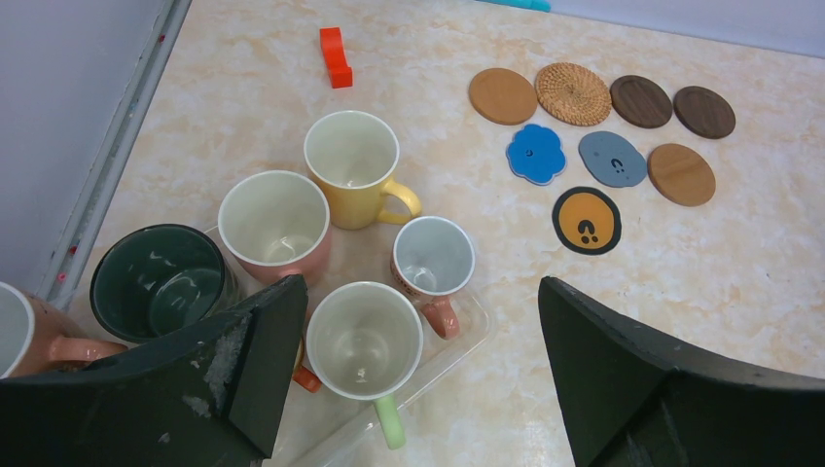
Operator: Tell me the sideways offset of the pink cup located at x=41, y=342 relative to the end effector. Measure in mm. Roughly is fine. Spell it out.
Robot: Left: two hundred forty-six millimetres
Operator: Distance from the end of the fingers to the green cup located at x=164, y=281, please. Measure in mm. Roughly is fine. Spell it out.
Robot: Three hundred fourteen millimetres
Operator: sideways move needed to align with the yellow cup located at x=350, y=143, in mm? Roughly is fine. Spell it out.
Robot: Left: sixty-six millimetres
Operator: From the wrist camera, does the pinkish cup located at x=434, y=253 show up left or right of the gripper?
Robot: Right
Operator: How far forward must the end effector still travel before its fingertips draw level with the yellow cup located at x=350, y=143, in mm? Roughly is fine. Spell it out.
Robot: Two hundred forty-four millimetres
